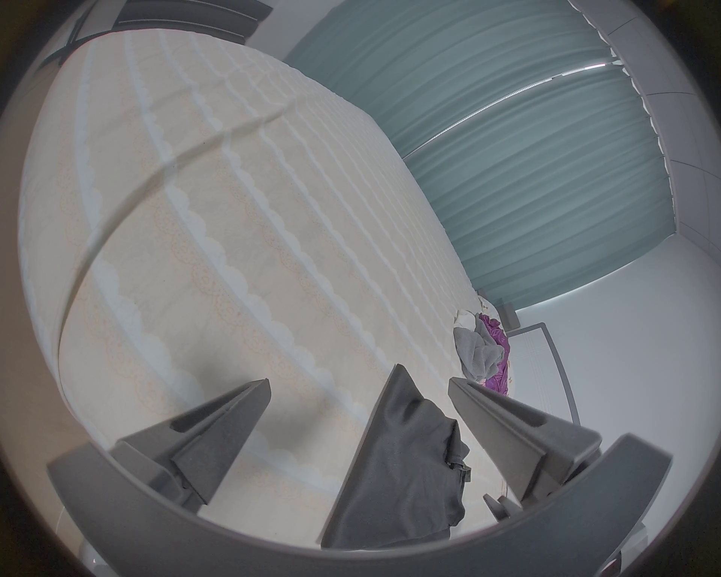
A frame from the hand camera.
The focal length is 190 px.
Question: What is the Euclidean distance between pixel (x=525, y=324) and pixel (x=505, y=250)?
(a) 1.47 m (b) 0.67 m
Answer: b

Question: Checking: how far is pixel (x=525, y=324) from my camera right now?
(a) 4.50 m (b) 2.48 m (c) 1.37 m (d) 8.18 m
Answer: c

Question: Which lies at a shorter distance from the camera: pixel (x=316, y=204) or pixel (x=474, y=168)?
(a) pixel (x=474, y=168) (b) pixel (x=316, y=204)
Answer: b

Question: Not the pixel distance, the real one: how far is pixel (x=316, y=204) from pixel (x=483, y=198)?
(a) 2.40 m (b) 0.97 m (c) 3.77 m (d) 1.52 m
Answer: d

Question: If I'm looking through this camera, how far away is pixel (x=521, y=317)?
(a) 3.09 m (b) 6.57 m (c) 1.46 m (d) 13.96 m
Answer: c

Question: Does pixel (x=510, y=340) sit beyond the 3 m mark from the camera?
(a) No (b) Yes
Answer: a

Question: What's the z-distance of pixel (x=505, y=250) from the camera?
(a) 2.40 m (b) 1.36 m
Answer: b

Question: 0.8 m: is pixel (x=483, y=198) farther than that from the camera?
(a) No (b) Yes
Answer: b

